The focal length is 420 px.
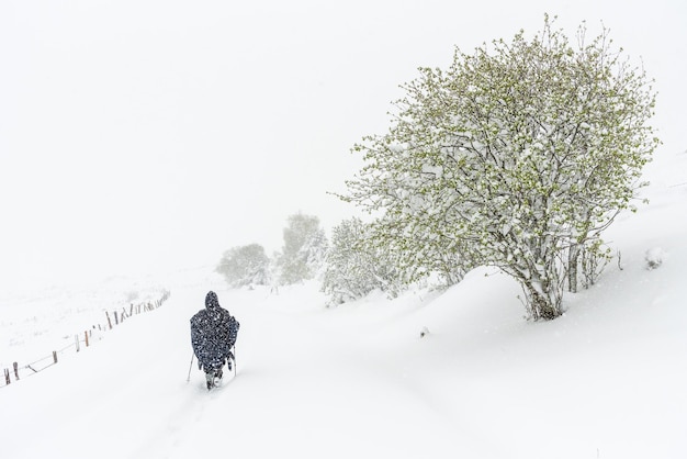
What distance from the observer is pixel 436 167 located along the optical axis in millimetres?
9016

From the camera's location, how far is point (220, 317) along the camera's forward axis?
1150 centimetres

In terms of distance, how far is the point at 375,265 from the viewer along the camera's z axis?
26.7m

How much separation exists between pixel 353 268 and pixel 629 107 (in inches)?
791

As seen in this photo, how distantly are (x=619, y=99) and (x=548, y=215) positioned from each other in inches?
113

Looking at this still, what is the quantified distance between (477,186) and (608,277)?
401cm

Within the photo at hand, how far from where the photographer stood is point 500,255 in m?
8.78

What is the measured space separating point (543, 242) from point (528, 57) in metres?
3.95

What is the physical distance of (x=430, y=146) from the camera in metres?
8.20

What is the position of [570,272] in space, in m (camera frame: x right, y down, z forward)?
(5.31, 1.02, 9.82)

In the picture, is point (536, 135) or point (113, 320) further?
point (113, 320)

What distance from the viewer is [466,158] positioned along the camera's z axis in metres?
8.78

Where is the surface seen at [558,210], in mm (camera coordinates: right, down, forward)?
(3740, -335, 7301)

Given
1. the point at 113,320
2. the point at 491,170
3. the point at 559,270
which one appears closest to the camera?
the point at 491,170

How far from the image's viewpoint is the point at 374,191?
9516mm

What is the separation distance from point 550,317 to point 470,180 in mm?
3864

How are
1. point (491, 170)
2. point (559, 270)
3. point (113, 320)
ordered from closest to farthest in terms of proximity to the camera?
point (491, 170)
point (559, 270)
point (113, 320)

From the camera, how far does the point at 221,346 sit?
1087cm

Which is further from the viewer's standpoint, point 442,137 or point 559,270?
point 559,270

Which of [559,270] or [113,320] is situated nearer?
[559,270]

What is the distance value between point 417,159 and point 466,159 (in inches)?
43.8

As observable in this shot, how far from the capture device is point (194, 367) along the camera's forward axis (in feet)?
45.4

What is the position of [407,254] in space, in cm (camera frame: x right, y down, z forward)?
(148, 57, 965)
